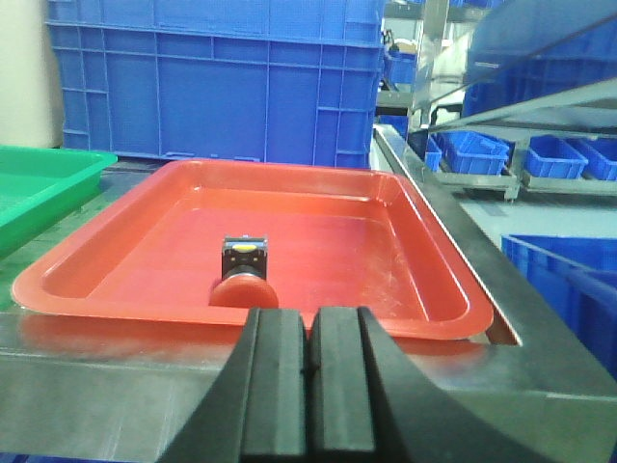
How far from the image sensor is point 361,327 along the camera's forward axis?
0.104m

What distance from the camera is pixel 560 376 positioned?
21.7 centimetres

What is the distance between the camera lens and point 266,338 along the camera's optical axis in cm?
9.7

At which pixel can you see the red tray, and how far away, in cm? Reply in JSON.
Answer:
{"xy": [318, 242], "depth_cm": 41.8}

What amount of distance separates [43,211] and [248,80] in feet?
0.986

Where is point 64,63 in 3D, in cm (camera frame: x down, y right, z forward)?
(-19.2, -30.3, 59.9)

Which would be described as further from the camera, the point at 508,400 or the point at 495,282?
the point at 495,282

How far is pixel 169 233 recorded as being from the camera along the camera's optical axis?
40.7 cm

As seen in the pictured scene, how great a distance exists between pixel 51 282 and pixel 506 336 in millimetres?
252

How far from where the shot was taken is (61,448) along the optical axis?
0.692ft

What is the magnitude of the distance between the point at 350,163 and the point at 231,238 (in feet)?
1.119

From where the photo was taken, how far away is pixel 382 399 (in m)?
0.077

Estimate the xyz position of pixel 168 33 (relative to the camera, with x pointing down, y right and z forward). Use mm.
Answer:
(-221, -167, 577)

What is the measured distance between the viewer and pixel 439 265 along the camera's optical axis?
0.319 m

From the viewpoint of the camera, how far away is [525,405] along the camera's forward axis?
0.205 metres

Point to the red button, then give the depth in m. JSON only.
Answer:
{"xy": [246, 279], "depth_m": 0.268}

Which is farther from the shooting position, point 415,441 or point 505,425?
point 505,425

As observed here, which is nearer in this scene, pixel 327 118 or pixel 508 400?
pixel 508 400

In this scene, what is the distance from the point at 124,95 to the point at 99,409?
48.5cm
